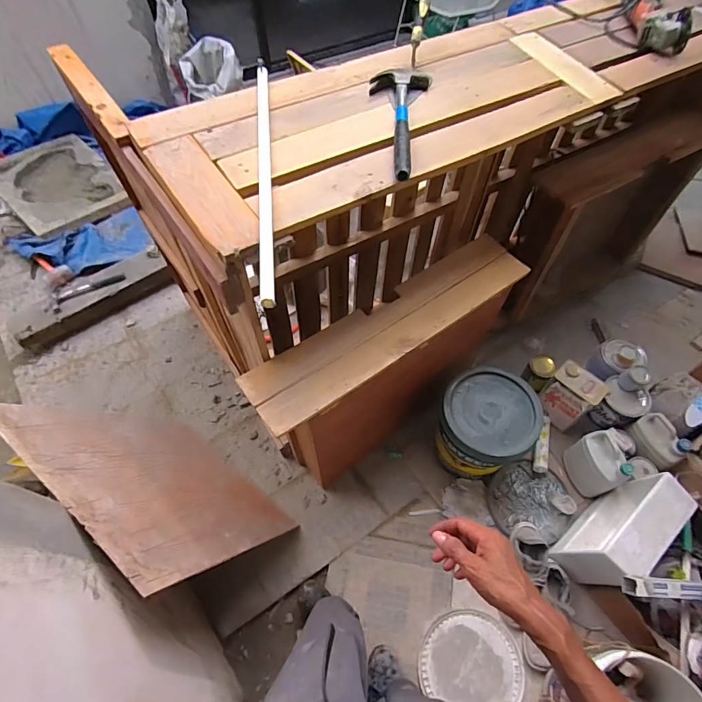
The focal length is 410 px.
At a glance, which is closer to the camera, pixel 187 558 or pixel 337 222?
pixel 187 558

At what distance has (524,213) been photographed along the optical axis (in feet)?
6.121

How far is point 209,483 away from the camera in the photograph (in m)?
1.246

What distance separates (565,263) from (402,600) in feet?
4.808

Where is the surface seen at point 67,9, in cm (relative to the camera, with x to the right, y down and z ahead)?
(-126.7, -151.7, 210.3)

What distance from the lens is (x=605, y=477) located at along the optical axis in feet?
4.009

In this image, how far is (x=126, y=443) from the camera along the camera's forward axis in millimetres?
1139

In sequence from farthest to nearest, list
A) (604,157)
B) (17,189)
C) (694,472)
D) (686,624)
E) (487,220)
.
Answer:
(17,189)
(487,220)
(604,157)
(694,472)
(686,624)

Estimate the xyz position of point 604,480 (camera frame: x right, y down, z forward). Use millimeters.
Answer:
(812, 420, 1235)

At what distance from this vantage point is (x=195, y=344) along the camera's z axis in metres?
1.708

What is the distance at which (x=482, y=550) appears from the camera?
0.427 metres

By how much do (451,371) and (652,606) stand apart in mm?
877

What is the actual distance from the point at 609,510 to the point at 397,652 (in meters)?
0.819

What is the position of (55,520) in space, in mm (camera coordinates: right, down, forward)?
(-535, 314, 750)

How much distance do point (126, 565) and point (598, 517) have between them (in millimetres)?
1341

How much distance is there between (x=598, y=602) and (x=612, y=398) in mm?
666

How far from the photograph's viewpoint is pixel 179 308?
1.843m

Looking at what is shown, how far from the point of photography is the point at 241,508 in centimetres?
121.2

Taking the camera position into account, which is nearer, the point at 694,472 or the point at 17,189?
the point at 694,472

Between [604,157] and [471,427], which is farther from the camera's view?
[604,157]

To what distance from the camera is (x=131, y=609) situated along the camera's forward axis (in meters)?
0.805

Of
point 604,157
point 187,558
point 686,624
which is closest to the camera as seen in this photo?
point 187,558

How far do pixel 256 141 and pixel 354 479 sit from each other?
3.434 feet
